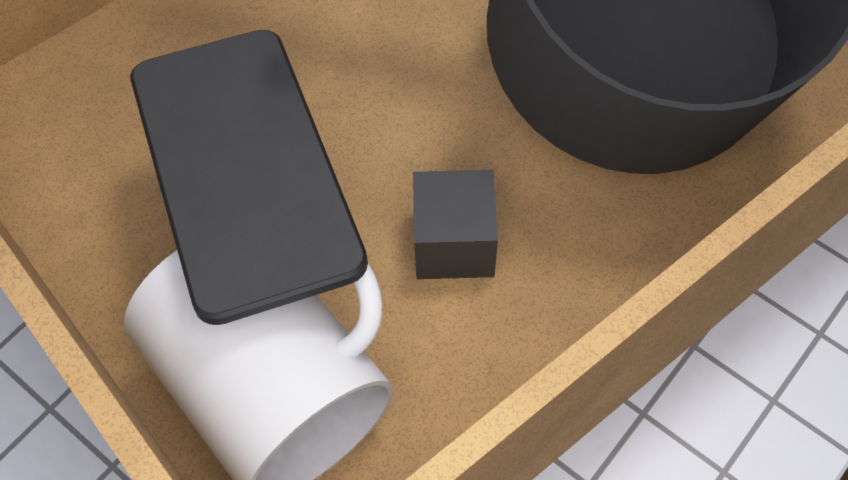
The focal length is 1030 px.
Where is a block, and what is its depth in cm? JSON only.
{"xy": [455, 224], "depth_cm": 51.4}
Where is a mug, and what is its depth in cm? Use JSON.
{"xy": [265, 376], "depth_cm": 43.7}
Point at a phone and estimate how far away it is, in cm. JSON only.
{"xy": [245, 178], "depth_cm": 46.4}
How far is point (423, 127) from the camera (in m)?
0.592
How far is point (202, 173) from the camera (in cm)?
46.6
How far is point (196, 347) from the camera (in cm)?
44.9
